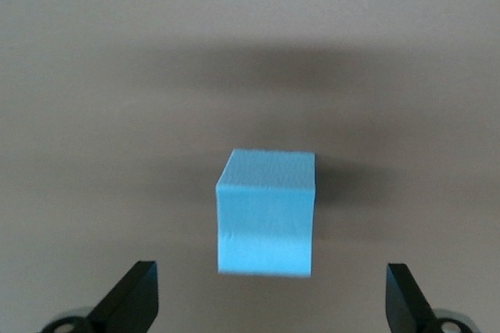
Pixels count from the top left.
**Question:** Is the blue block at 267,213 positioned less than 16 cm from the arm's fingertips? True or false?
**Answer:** true

